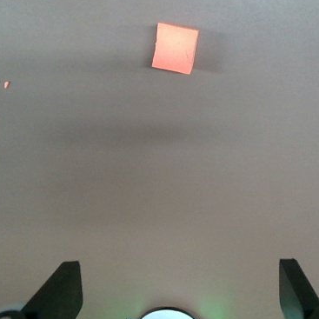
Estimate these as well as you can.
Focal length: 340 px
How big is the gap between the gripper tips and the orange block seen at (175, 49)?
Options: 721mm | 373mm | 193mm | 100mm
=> 373mm
